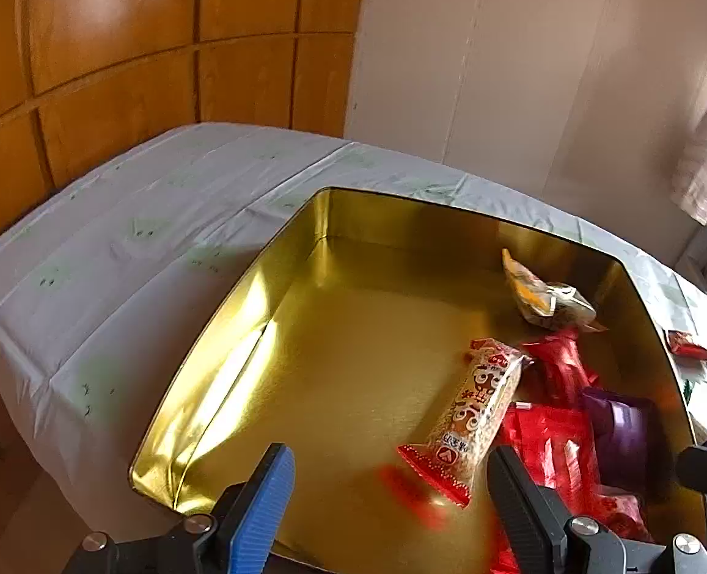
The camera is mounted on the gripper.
(1) At what distance from the camera does the gold tin at x=244, y=316 appear?
Solution: 22.3 centimeters.
(2) Guess how far the point at x=362, y=273 is from the lens.
Solution: 30.7 centimeters.
(3) is the red packet at x=560, y=366 further away than 13 centimeters from cam
Solution: Yes.
(4) how far is the red packet at x=560, y=366 from the pale crumpled packet at x=545, y=293 in real life
Solution: 5.2 centimeters.
(5) How far off is the long rice-cracker bar at x=475, y=412 from whoever took this picture?
Solution: 17.8 centimeters.
(6) What depth does the camera see the purple packet at x=618, y=435 at?
Solution: 16.3 centimeters.
